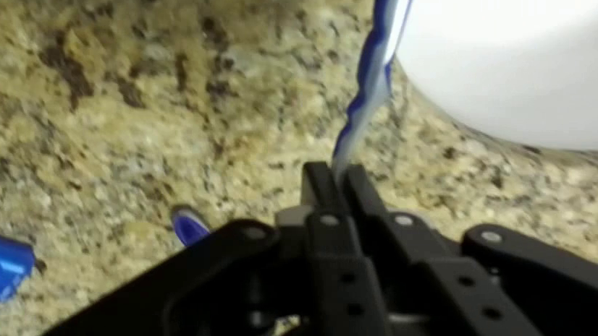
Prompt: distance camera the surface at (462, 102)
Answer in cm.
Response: 26.1 cm.

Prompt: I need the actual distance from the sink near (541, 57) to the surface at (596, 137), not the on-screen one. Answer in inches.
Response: 3.0 in.

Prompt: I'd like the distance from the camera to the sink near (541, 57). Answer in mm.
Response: 262 mm.

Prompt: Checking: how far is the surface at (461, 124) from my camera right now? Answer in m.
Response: 0.272 m.

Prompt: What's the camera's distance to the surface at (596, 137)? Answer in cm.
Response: 30.9 cm.

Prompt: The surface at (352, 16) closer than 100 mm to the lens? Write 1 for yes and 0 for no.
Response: 0

